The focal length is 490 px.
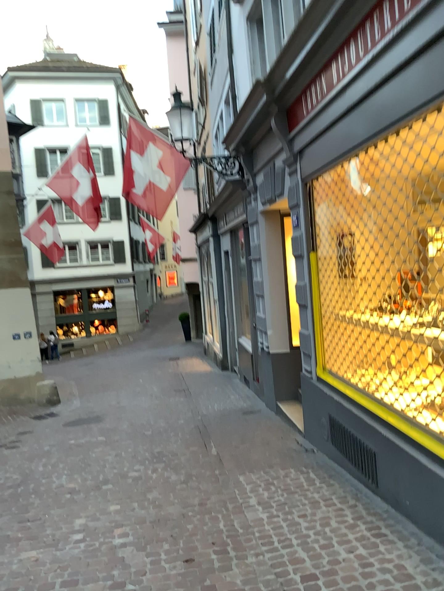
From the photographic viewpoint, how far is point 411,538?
3143 mm

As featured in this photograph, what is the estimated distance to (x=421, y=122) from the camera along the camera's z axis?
10.0 ft

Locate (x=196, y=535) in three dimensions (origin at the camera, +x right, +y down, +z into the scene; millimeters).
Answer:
(-175, 1769, 3533)

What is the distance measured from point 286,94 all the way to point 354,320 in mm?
2280

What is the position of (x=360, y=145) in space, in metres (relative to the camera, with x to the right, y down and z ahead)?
(1.06, -1.09, 3.73)

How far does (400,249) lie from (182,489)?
9.27 feet

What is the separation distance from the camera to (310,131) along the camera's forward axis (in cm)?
453

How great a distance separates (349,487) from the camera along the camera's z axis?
13.6ft

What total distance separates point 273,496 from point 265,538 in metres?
0.73

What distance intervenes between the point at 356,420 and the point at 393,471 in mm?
684

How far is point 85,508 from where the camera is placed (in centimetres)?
425

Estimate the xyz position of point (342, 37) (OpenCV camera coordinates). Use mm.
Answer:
(896, -1866, 3645)

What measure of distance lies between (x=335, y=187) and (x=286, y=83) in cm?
111

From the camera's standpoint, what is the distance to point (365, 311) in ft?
14.0

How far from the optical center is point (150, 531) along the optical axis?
3.67 meters

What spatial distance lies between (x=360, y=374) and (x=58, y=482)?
3179mm

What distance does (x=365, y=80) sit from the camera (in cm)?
344

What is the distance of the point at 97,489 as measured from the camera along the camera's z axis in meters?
4.68
